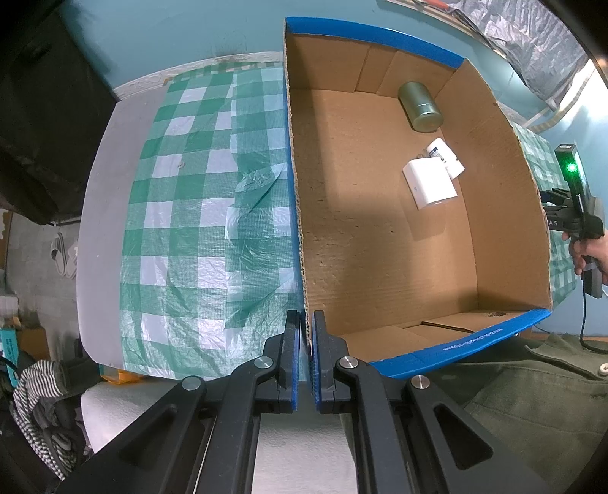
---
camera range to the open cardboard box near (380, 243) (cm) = 22.3
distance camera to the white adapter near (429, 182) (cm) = 20.8
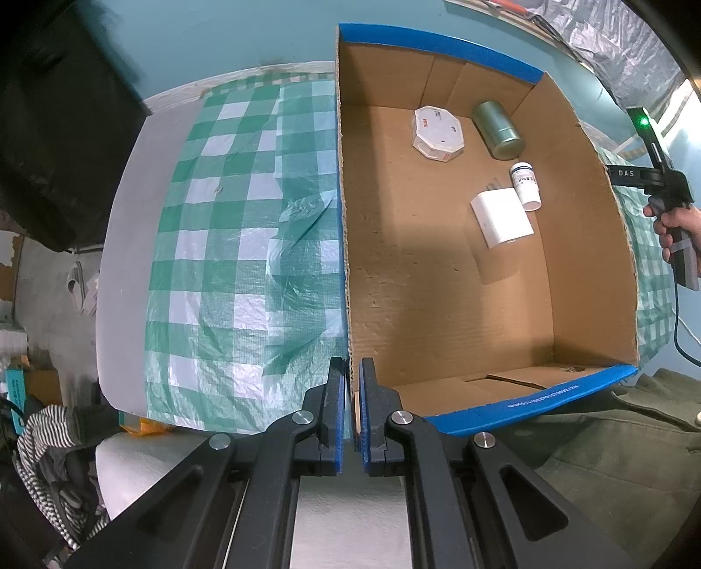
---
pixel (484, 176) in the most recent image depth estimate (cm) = 24.2
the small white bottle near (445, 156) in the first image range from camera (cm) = 22.5
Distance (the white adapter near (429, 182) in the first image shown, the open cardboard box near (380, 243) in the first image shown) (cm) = 8.5
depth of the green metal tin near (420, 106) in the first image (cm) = 21.7
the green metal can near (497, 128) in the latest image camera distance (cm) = 21.4
